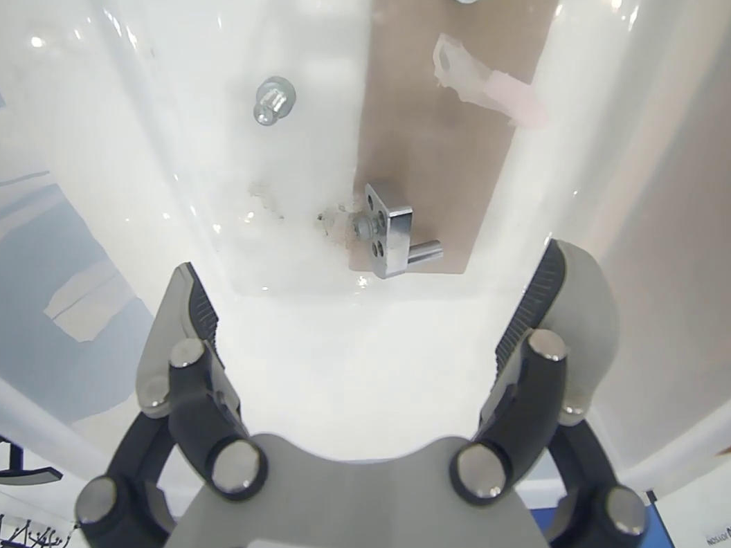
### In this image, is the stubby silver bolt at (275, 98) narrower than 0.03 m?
yes

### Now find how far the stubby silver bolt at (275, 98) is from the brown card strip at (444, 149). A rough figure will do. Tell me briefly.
0.07 m

